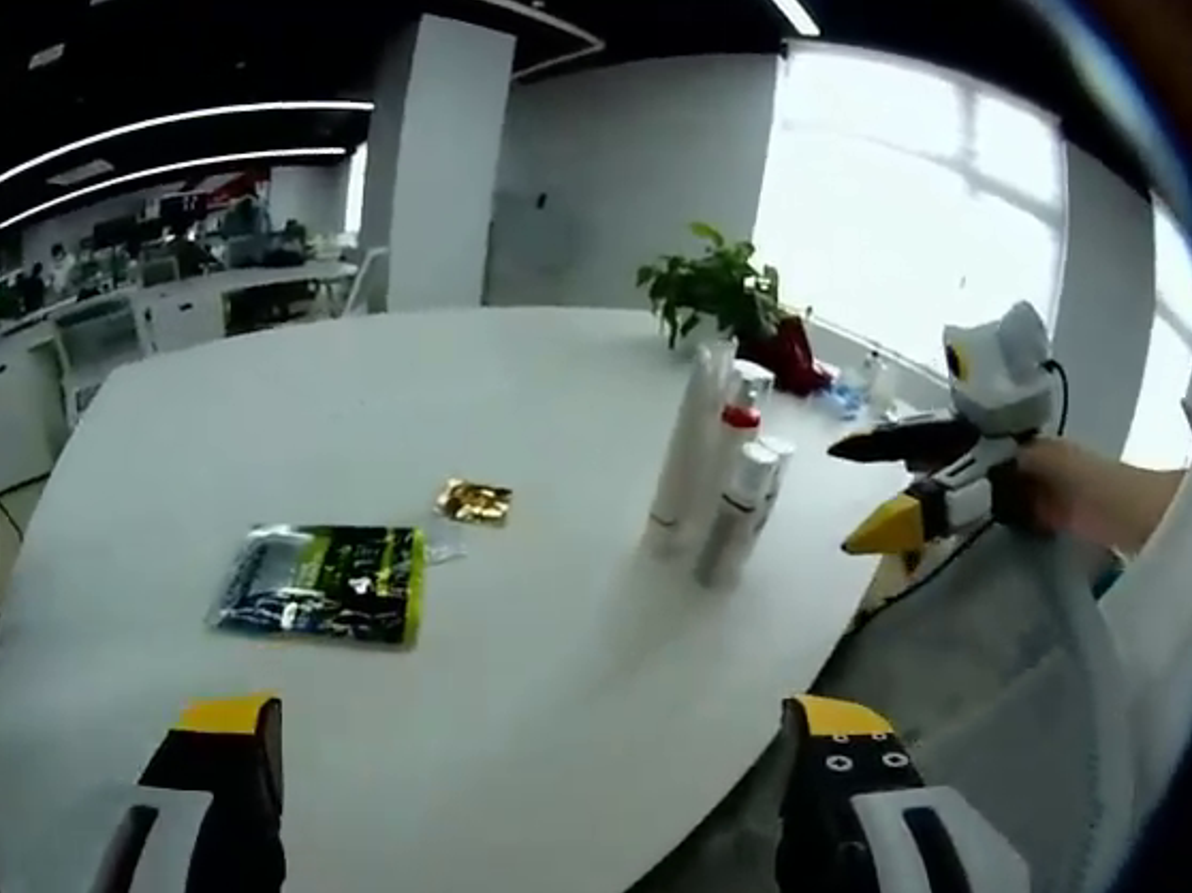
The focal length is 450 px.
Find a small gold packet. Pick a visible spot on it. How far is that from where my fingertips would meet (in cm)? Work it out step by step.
Where the fingertips would meet: pixel (521, 673), depth: about 12.4 cm
Small gold packet: pixel (473, 500), depth: about 42.3 cm
Forward = object depth - fingertip depth = 42.3 - 12.4 = 29.9 cm
Right of the fingertips: about -5.1 cm
Down from the fingertips: about -4.9 cm
Distance = sqrt(forward^2 + right^2 + down^2) = sqrt(29.9^2 + (-5.1)^2 + (-4.9)^2) = 30.7 cm
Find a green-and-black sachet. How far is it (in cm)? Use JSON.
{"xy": [325, 584], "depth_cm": 30.4}
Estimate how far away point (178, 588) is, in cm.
27.3
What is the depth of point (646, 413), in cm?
67.5
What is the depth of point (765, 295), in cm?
87.8
